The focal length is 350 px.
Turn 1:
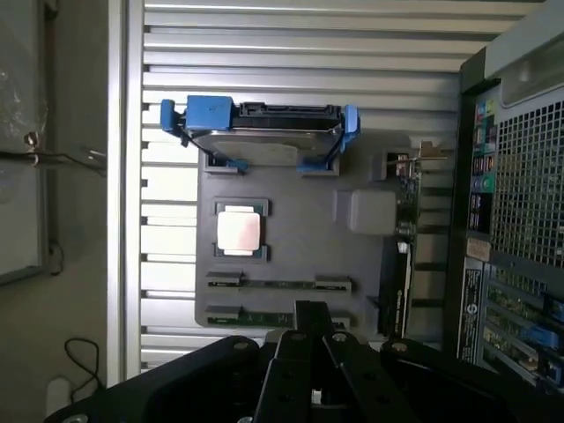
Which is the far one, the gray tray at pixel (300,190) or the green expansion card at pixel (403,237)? The gray tray.
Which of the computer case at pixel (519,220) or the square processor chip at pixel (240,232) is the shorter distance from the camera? The computer case.
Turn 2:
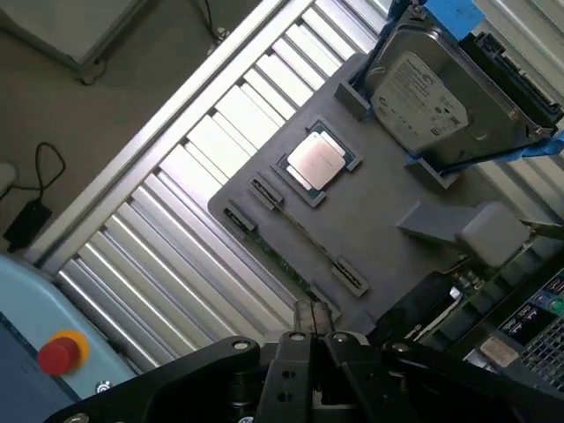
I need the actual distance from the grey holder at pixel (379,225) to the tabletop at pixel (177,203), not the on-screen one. Approximately 196 millimetres.
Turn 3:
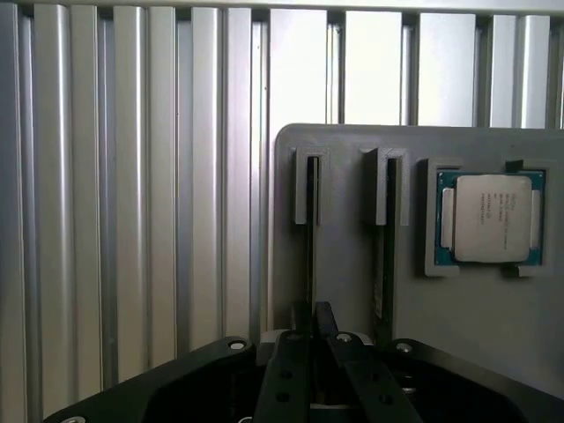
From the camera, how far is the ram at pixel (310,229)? Approximately 164 millimetres.
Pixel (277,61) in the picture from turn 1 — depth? Approximately 358 millimetres.
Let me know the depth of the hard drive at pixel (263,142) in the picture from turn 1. Approximately 231 millimetres.
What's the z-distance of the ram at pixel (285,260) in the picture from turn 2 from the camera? Approximately 332 millimetres.
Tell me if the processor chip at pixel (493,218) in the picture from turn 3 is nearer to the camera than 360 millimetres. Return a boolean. True
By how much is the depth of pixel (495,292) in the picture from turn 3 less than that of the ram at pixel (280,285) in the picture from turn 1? 180 millimetres.
